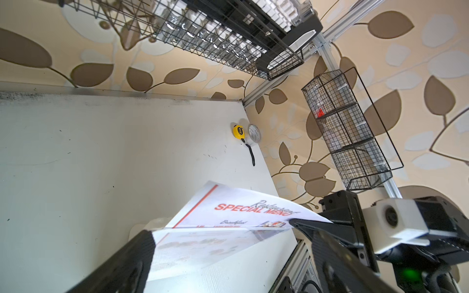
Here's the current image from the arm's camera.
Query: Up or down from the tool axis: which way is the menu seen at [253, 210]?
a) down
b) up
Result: a
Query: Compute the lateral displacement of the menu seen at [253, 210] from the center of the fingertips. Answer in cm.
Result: right 2.0 centimetres
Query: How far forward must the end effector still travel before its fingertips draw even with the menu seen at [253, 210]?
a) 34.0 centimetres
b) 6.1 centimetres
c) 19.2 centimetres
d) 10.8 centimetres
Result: b
